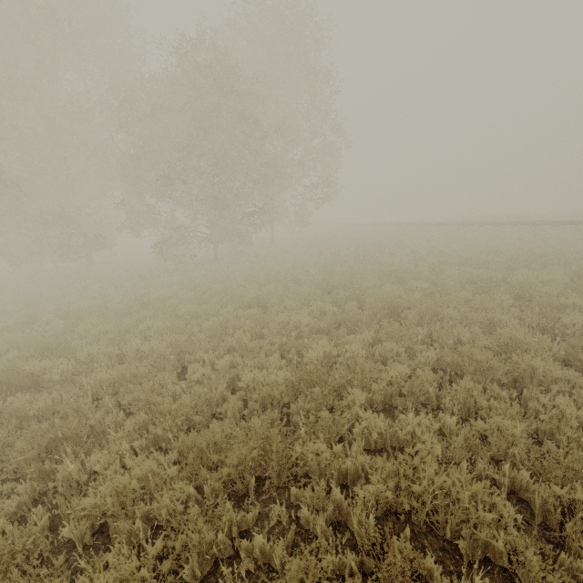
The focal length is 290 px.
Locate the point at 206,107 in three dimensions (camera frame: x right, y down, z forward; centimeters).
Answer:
(-414, -896, 1416)

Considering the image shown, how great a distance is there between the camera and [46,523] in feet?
10.8

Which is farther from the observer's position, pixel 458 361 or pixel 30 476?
pixel 458 361

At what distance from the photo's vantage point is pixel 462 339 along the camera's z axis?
6.24 metres

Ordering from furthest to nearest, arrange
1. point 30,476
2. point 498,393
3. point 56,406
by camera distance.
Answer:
1. point 56,406
2. point 498,393
3. point 30,476

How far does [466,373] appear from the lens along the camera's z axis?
192 inches

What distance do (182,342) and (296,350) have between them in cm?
264

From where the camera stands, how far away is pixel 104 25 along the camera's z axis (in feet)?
60.1

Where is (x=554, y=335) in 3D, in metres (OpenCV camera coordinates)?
(5.86, 0.98, 6.50)

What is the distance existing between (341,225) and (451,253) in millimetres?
23375

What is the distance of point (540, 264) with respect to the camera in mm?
11312

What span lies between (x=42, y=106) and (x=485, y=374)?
23353 millimetres

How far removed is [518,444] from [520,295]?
6.31 metres

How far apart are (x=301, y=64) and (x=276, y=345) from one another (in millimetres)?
22713

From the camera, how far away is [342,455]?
11.4ft

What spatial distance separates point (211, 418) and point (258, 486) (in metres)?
1.64

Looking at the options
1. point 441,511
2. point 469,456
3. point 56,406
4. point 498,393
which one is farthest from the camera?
point 56,406

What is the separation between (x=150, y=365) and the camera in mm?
6594

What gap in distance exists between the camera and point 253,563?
9.04 ft

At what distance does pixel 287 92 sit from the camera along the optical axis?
20.6m

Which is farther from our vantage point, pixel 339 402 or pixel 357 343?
pixel 357 343
